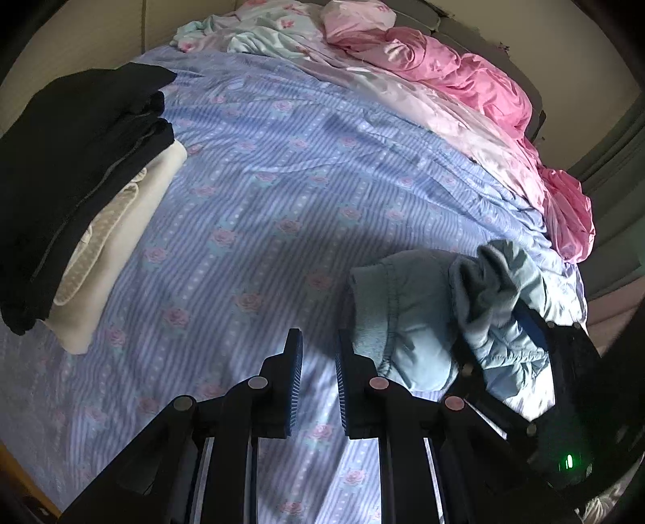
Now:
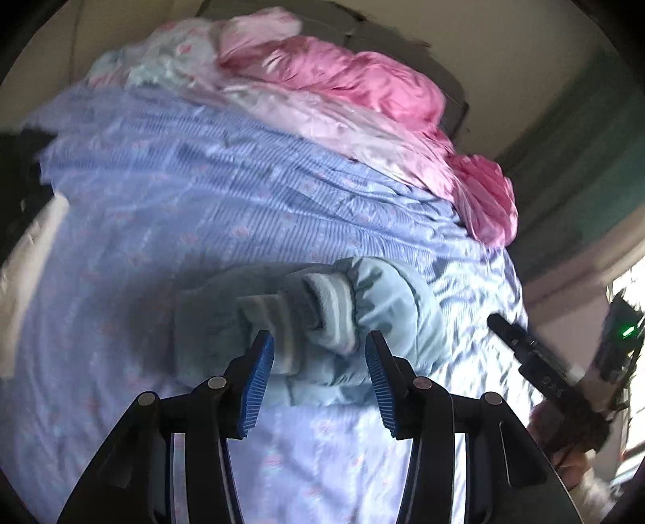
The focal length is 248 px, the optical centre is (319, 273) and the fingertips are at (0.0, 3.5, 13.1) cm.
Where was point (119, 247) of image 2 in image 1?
[264, 210]
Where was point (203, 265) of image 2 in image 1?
[366, 243]
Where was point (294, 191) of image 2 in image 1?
[436, 183]
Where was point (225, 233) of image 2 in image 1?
[382, 214]
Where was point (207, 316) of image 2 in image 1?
[388, 295]
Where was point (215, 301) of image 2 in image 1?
[397, 280]
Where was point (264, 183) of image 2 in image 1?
[411, 170]
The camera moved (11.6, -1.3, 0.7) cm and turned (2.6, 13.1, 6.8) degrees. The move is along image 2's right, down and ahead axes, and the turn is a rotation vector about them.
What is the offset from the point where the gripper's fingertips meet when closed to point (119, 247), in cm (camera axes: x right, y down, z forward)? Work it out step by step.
In image 1: (264, 210)
Lens distortion: too large to triangulate
Depth ≈ 21.5 cm
Right of the camera ≈ -22.9 cm
Down from the camera ≈ -3.0 cm
Offset = (right, down, depth) - fingertips = (-22.9, -3.0, 21.5) - (0.0, 3.5, 13.1) = (-22.9, -6.5, 8.4) cm
Is that point where the fingertips would close? no
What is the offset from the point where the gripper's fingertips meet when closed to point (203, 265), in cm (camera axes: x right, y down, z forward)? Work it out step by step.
In image 1: (366, 243)
Lens distortion: too large to triangulate
Depth ≈ 25.6 cm
Right of the camera ≈ -12.9 cm
Down from the camera ≈ -0.9 cm
Offset = (right, down, depth) - fingertips = (-12.9, -0.9, 25.6) - (0.0, 3.5, 13.1) = (-12.9, -4.4, 12.5) cm
Is that point where the fingertips would close? no
